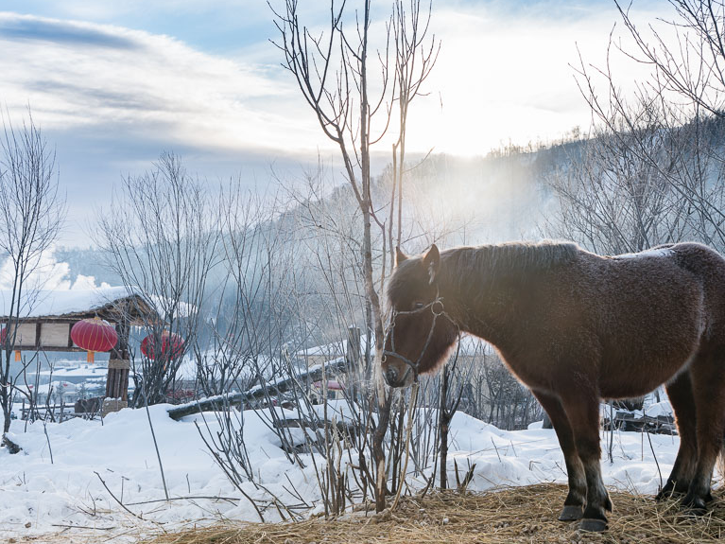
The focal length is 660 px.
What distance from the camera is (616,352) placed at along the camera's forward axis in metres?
3.24

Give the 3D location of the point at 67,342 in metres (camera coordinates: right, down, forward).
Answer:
(-6.31, 1.52, 13.93)

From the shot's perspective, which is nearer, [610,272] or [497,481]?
[610,272]

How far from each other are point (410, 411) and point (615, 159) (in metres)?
4.61

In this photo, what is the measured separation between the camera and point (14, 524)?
4.83 metres

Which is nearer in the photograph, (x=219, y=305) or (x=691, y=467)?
(x=691, y=467)

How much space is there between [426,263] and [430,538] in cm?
127

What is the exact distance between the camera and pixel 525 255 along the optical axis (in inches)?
131

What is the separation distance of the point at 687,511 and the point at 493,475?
1.36m

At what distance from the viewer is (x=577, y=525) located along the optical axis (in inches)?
121

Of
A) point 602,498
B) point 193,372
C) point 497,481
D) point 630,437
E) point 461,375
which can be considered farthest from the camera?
point 193,372

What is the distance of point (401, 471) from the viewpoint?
151 inches

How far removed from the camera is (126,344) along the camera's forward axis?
13.9 meters

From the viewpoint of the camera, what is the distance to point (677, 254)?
3.58 m

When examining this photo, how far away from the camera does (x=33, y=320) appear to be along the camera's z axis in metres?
13.9

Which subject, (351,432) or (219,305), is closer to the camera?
(351,432)

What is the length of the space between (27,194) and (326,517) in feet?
35.2

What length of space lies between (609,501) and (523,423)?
13352 mm

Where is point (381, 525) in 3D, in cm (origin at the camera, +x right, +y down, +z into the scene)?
(10, 131, 336)

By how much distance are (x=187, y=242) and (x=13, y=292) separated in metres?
3.71

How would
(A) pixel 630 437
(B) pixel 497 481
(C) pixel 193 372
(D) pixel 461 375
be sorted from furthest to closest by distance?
(C) pixel 193 372
(A) pixel 630 437
(D) pixel 461 375
(B) pixel 497 481

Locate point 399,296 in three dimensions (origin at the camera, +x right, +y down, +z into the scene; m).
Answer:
(0.18, 0.12, 3.28)

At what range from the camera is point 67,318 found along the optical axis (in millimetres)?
13928
